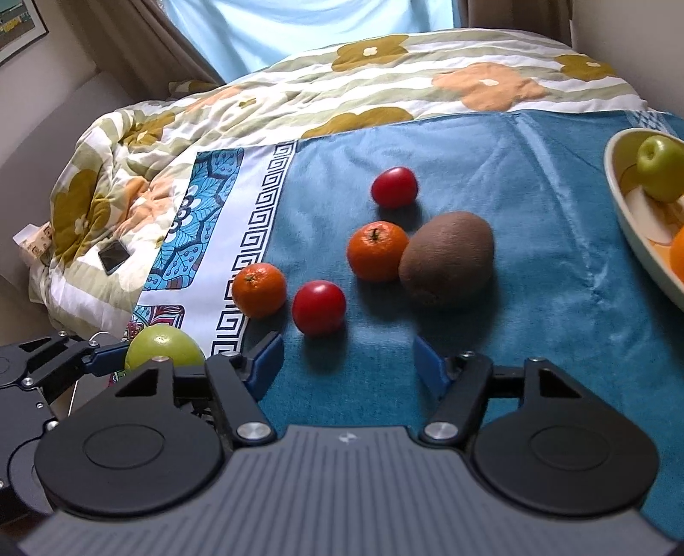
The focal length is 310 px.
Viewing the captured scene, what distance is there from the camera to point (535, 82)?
24.42 inches

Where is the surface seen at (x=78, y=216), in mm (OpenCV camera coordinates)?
(-784, -135, 682)

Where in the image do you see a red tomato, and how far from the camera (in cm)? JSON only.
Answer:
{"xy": [319, 307], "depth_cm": 17.6}

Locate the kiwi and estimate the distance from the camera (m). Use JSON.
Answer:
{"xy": [446, 259], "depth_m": 0.158}

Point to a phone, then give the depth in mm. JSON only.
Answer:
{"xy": [113, 255], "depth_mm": 650}

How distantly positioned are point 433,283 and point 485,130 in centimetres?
18.9

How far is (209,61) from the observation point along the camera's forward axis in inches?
50.07

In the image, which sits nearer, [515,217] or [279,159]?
[515,217]

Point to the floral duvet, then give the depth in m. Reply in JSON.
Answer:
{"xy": [384, 77], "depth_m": 0.772}

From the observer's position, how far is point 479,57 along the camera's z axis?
0.736m

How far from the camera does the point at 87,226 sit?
701 mm

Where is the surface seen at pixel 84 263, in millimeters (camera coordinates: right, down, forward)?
(-702, 2, 641)

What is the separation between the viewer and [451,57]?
2.515 ft

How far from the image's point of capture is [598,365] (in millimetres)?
126

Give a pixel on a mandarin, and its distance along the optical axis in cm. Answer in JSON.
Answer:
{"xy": [259, 290], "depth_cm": 19.0}

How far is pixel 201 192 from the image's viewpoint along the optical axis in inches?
12.55

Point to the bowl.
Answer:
[619, 214]

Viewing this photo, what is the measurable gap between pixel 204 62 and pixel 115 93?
0.478 metres

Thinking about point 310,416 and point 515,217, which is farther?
point 515,217

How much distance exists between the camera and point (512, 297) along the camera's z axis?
0.168 metres

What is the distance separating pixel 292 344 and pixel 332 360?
0.028 meters

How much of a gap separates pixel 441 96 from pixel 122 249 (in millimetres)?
865
